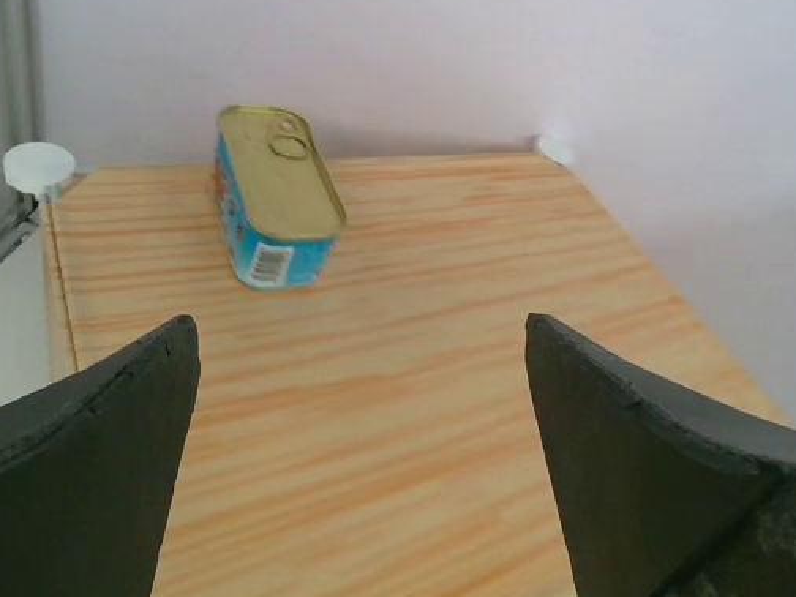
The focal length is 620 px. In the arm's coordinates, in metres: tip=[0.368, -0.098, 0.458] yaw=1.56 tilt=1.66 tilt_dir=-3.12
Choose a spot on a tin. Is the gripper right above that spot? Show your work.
Tin: pixel (278, 201)
Spot straight below the gripper: (250, 545)
Offset right in the picture ≈ -0.015 m, ignoring height (the point only appears right of the landing spot because of the viewpoint)
Offset up in the picture ≈ 0.155 m
Picture right, in the arm's axes = (cos(yaw), sin(yaw)) = (cos(1.56), sin(1.56)) = (0.011, 1.000)
Picture up, in the arm's axes = (-sin(yaw), cos(yaw)) = (-1.000, 0.011)
Move = offset right · picture right + offset up · picture up = -0.015 · (0.011, 1.000) + 0.155 · (-1.000, 0.011) = (-0.155, -0.013) m
Target = tip + move = (0.368, -0.098) + (-0.155, -0.013) = (0.213, -0.111) m
Length of the move = √((-0.155)² + (-0.013)²) = 0.156 m
Lined up (within 0.02 m)? 0.156 ≥ 0.02, so no
